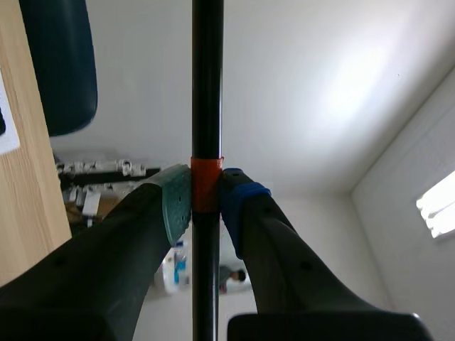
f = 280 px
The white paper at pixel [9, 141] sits 33.2 cm from the camera.
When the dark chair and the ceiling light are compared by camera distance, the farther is the ceiling light.
